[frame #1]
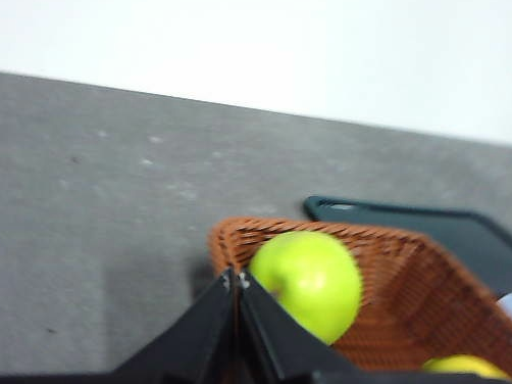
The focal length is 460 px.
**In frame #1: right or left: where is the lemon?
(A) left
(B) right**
(B) right

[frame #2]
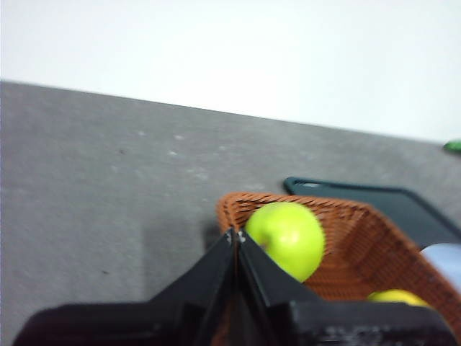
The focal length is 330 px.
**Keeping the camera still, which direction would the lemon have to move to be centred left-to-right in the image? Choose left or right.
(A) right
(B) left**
(B) left

